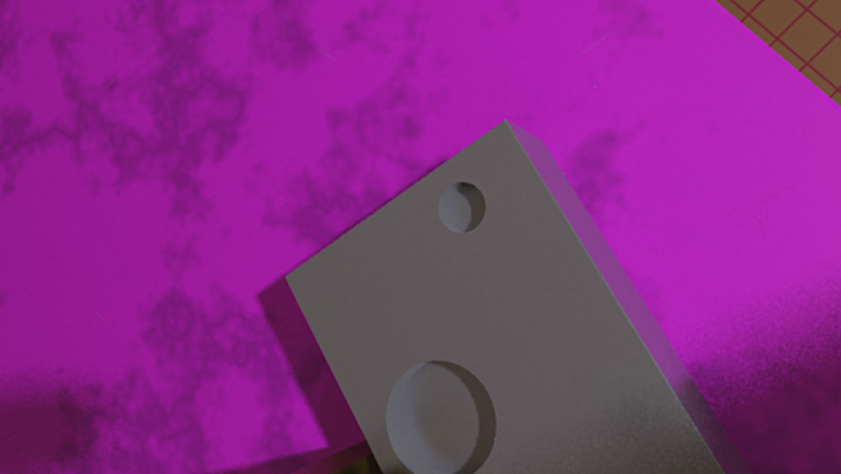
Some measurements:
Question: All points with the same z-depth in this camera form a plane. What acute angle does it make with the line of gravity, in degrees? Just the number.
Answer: 65

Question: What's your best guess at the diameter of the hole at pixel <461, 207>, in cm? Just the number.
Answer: 2

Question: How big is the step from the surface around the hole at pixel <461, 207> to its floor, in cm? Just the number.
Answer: 1

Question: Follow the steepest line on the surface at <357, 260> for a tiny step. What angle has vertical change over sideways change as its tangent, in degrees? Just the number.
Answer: 0

